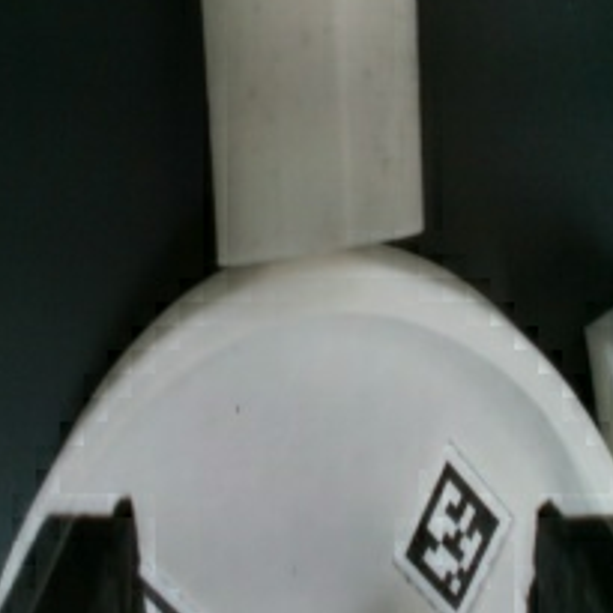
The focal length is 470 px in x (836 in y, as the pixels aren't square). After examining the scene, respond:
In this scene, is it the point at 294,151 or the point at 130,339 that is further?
the point at 130,339

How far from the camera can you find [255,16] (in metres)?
0.078

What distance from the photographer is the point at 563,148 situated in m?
0.127

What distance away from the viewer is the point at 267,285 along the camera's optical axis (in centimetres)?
10.9

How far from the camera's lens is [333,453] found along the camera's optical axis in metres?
0.132

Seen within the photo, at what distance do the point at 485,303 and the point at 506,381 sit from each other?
0.073ft

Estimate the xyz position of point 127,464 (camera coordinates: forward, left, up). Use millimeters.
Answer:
(127, 48, -24)

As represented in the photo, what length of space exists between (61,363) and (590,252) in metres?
0.144

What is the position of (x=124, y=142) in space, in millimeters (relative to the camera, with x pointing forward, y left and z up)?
(117, 45, 23)

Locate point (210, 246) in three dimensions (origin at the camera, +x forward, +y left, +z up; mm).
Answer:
(122, 25, 9)

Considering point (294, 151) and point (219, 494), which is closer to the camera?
point (294, 151)

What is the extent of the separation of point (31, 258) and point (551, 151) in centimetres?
13.6

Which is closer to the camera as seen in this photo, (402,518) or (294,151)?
(294,151)

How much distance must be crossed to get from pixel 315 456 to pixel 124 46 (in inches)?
3.03

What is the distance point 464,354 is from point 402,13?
0.209 feet

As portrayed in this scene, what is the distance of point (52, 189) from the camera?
0.385ft

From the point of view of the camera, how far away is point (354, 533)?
136mm

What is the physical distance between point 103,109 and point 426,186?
0.083 m

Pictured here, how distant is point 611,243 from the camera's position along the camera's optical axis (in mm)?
132

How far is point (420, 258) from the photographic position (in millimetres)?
122

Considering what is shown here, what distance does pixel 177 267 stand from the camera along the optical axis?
0.402 ft
